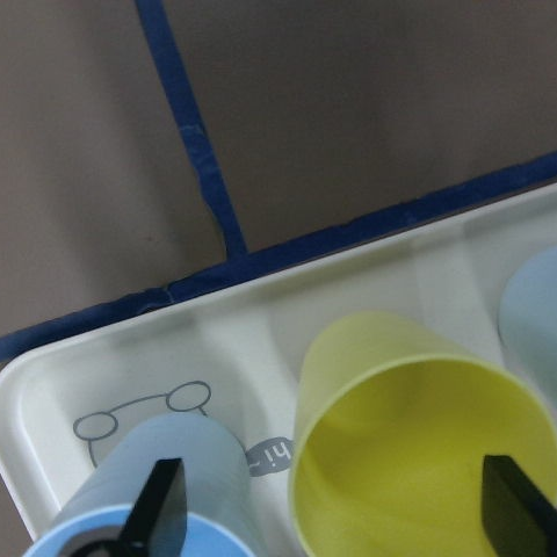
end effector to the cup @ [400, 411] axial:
6.0 cm
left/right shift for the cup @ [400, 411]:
3.2 cm right
